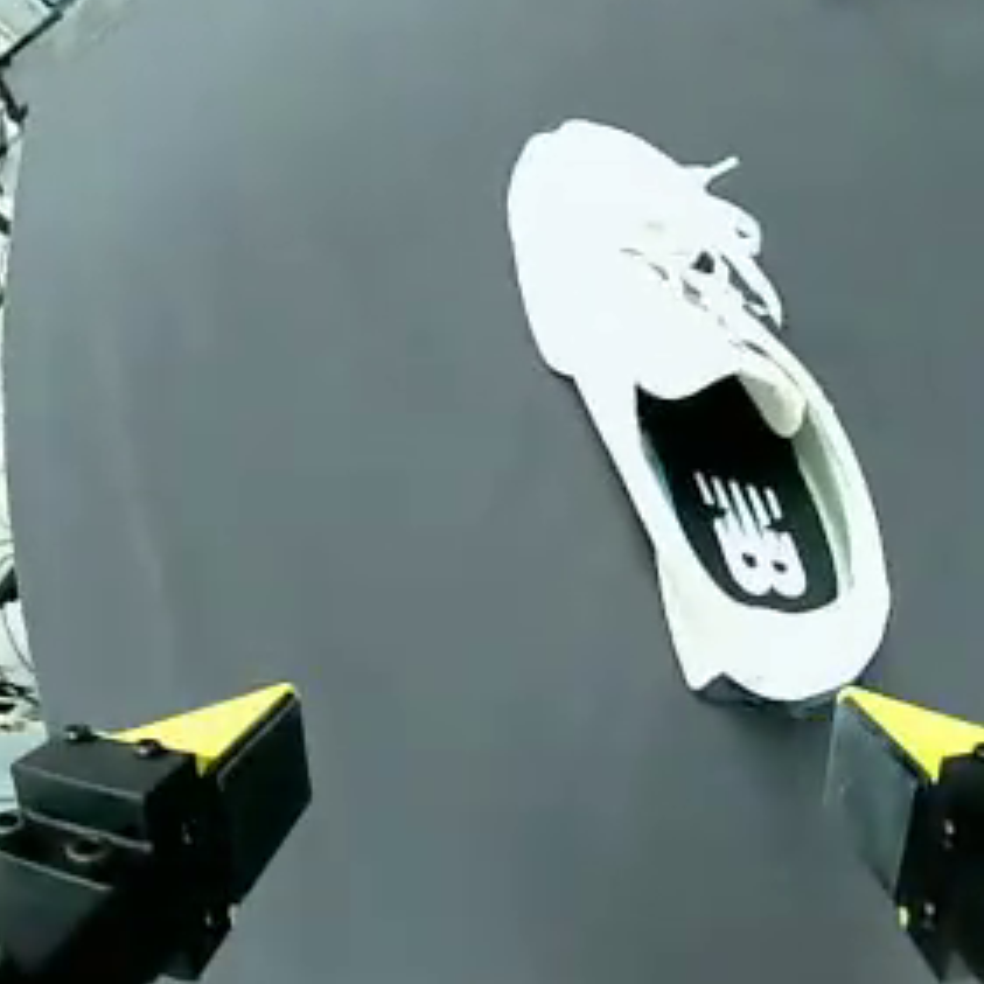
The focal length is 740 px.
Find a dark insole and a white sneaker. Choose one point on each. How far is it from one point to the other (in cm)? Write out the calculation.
Dark insole: at (747, 509), depth ≈ 29.0 cm
White sneaker: at (653, 309), depth ≈ 25.3 cm
Gap across the image ≈ 8.5 cm
Depth gap = 29.0 - 25.3 = 3.7 cm
Total distance = √(gap across the image² + depth gap²) = √(8.5² + 3.7²) = 9.3 cm
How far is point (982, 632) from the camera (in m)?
0.286
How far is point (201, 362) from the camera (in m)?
0.418
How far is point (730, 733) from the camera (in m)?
0.298
